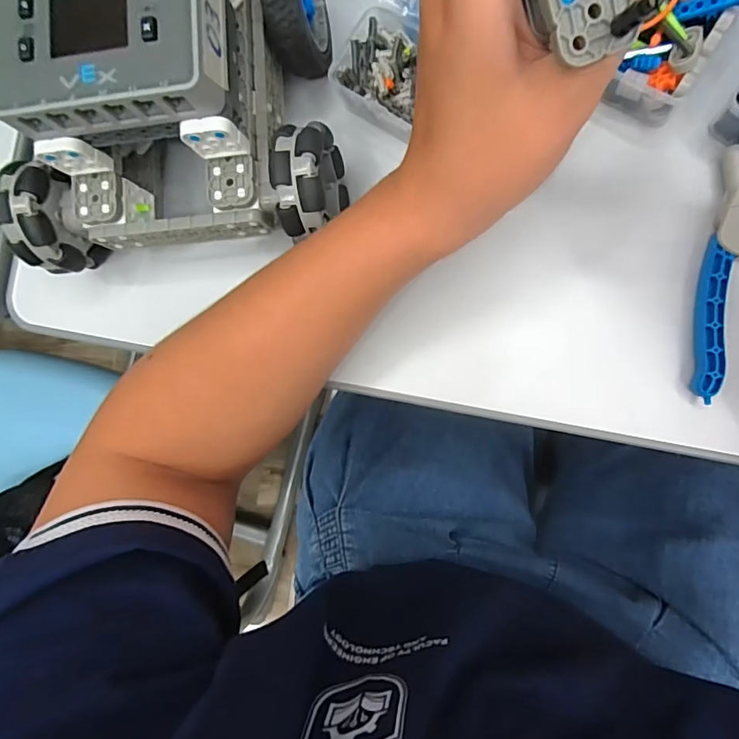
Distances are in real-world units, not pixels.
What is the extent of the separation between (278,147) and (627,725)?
12.56 inches

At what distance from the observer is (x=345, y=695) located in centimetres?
22.7

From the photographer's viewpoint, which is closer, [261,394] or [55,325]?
[261,394]

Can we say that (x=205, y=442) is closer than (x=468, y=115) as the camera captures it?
No

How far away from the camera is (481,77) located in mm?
152

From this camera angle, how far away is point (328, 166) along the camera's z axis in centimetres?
26.4

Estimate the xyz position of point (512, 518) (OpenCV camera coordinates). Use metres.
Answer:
(0.132, 0.136, 0.428)

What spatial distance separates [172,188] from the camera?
1.034ft

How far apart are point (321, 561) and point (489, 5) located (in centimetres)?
43.3

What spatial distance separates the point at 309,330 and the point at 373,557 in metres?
0.282

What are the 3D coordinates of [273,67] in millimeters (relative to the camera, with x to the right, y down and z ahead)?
(-51, -164, 263)

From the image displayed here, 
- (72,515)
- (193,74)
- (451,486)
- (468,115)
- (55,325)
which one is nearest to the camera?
(468,115)

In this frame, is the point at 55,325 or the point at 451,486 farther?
the point at 451,486

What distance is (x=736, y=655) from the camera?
0.351 m

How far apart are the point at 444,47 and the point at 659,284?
0.178 metres

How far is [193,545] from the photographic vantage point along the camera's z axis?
230 millimetres

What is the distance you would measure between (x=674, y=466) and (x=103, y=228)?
475 millimetres

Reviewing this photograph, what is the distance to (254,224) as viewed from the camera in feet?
0.860

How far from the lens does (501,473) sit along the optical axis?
17.38 inches

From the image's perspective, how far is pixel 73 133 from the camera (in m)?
0.237

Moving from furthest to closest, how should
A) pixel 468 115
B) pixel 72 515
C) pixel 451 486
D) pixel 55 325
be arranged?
pixel 451 486
pixel 55 325
pixel 72 515
pixel 468 115

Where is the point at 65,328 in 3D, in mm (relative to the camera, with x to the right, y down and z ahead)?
(-191, -26, 323)

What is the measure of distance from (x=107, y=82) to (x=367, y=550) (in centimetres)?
37.5
